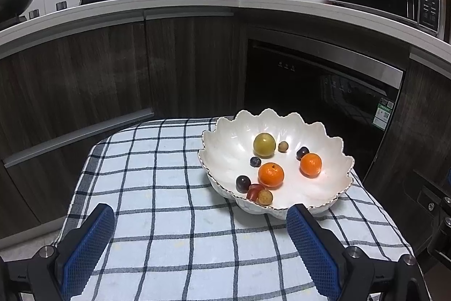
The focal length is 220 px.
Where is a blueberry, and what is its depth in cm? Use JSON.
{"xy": [242, 184], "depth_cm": 36.9}
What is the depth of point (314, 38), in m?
0.56
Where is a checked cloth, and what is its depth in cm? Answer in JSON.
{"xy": [195, 282], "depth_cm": 25.0}
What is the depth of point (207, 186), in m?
0.40
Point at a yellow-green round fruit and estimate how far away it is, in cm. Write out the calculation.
Position in the image: (264, 143)
Opposite edges: (253, 145), (276, 145)
Size in pixels = 276 - 253 = 23 px
Physical size ≈ 4.8 cm
Depth = focal length · physical size / size in pixels = 220 · 4.8 / 23 = 45.9 cm
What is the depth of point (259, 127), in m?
0.49
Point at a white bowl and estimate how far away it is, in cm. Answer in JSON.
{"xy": [225, 153], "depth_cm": 45.4}
